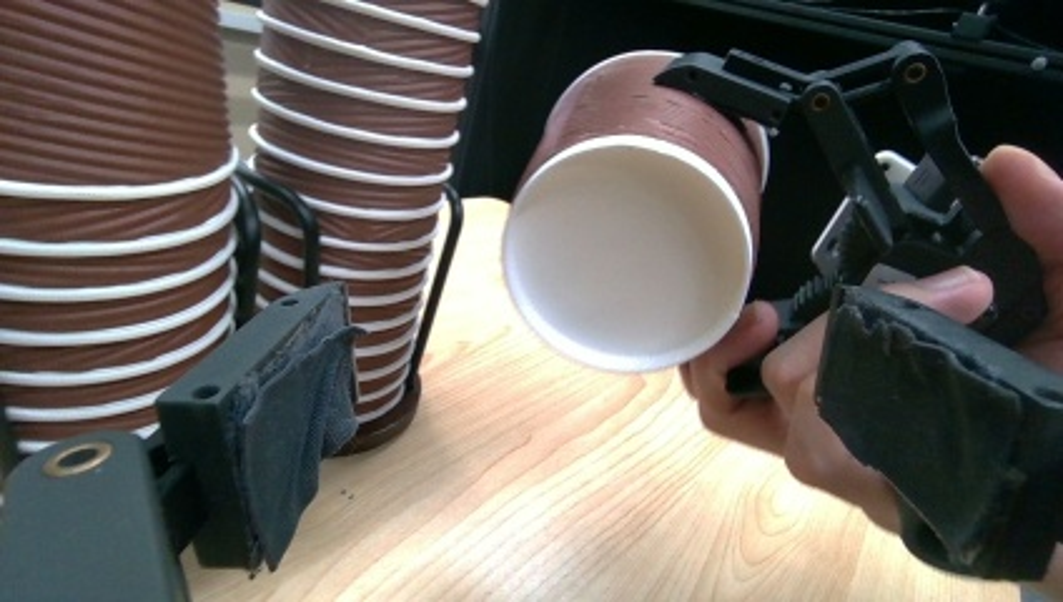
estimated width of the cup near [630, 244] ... 5.6 cm.
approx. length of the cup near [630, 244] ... 8.1 cm.
